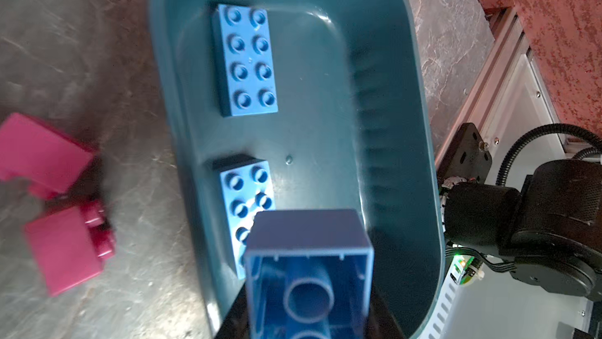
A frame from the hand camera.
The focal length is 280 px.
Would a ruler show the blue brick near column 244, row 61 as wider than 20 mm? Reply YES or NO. YES.
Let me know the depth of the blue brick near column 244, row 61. That's 6.8 in.
